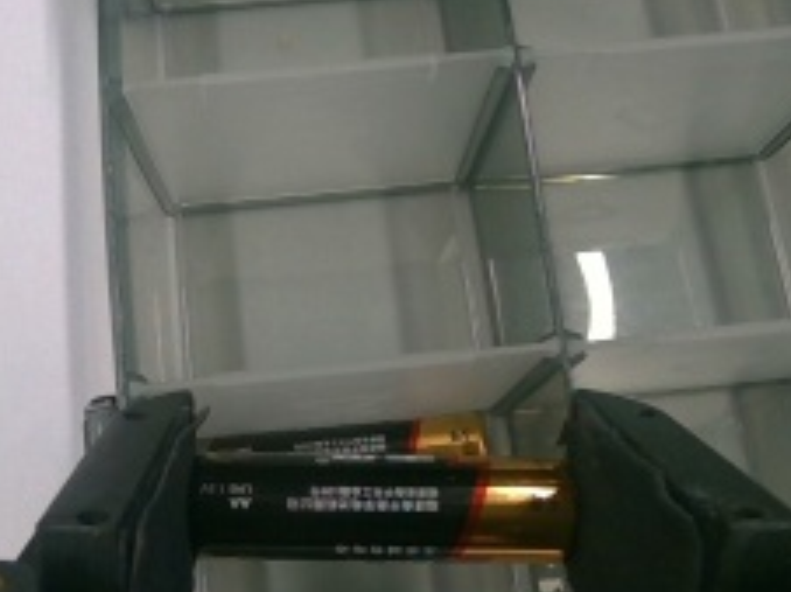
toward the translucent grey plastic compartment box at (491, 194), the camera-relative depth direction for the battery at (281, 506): farther
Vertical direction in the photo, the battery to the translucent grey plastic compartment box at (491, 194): up.
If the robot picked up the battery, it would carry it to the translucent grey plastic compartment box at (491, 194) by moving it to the right in the frame.
